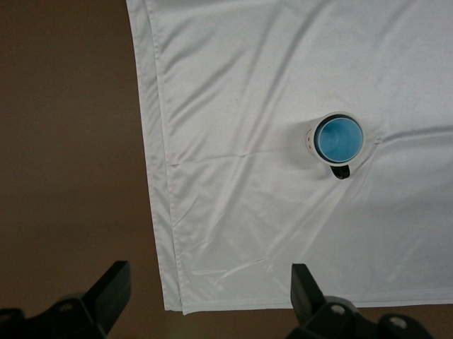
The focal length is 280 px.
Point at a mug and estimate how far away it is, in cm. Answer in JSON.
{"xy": [335, 135], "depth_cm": 54.8}
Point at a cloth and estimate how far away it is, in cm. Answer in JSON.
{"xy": [236, 74], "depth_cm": 55.2}
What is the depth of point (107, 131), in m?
0.580
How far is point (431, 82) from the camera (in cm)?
53.7
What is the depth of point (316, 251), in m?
0.592
